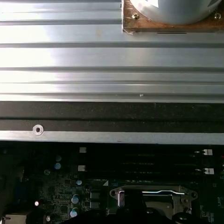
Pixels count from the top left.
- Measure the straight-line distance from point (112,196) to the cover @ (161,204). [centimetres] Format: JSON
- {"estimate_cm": 5.6}
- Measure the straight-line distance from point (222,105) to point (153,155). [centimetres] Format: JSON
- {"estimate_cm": 15.1}
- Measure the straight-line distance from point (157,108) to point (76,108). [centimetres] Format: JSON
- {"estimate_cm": 3.6}
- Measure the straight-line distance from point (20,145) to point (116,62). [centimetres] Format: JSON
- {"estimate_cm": 17.1}
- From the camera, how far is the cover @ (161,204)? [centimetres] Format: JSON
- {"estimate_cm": 20.7}
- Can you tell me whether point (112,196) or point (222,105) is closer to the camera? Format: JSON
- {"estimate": "point (222,105)"}
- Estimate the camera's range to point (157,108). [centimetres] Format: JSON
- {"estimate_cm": 8.3}
